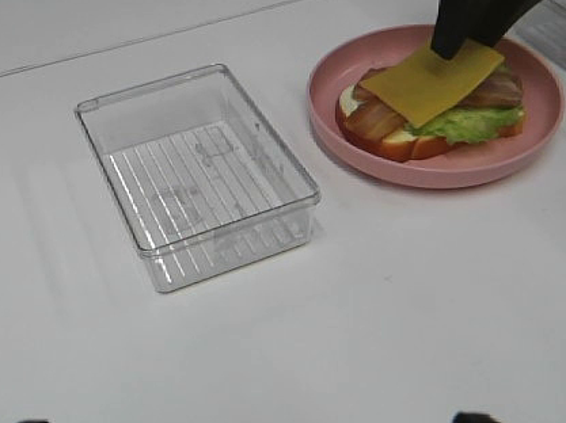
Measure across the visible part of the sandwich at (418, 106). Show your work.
Real size: about 15.4 cm
Edge pixels: (338, 127), (519, 81)
Size in pixels = sqrt((519 - 338)^2 + (127 - 81)^2) = 187 px
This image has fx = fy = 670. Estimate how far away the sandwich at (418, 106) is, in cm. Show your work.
Depth = focal length * real size / size in pixels = 670 * 15.4 / 187 = 55.2 cm
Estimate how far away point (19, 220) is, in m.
0.529
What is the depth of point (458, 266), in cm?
47.4
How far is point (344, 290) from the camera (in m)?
0.465
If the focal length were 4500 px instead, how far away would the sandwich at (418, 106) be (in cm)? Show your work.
Depth = focal length * real size / size in pixels = 4500 * 15.4 / 187 = 370.6 cm
